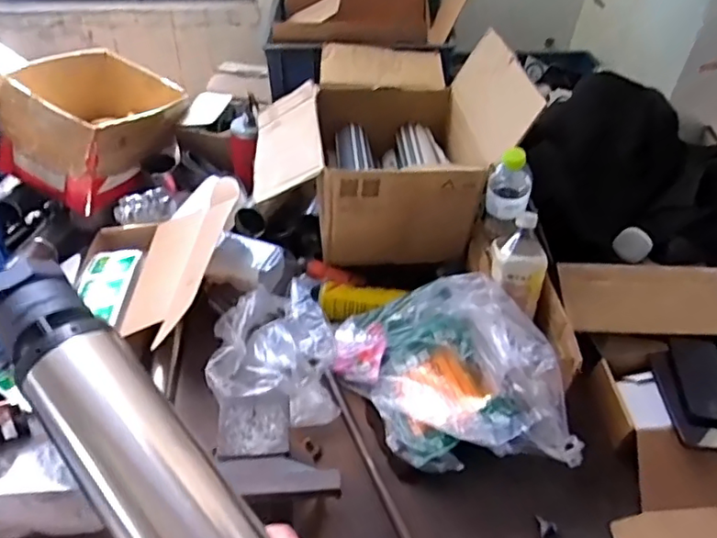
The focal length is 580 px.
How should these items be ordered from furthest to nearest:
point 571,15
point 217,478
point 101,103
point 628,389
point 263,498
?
point 571,15 → point 101,103 → point 628,389 → point 263,498 → point 217,478

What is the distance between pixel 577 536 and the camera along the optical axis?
0.816 meters

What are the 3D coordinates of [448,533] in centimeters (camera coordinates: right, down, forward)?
(12.3, 36.3, 79.3)

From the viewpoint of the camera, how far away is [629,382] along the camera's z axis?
0.908 m

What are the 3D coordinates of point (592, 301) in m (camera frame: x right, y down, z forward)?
(0.403, 0.056, 1.008)

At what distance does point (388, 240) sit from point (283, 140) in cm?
25.7

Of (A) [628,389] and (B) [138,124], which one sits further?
(B) [138,124]

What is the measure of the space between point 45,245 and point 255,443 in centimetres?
72.6

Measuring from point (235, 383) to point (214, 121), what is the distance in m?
0.693

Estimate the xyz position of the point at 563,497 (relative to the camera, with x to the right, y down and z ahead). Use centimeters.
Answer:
(29.6, 33.1, 84.4)

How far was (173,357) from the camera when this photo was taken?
3.241 feet

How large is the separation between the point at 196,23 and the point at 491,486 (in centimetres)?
137.1

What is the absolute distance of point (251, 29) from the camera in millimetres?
1568

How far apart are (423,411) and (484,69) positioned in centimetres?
60.8

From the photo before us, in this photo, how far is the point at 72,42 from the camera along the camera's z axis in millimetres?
1532

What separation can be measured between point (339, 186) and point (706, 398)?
0.632 meters

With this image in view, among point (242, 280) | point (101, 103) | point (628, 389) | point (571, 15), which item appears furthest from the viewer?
point (571, 15)

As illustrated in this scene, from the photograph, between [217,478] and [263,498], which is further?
[263,498]

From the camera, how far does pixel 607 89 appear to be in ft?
3.647

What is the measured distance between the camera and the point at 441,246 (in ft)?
3.350

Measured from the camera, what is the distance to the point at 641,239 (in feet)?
3.255

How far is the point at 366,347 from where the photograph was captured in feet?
3.037

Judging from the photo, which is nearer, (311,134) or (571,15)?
(311,134)
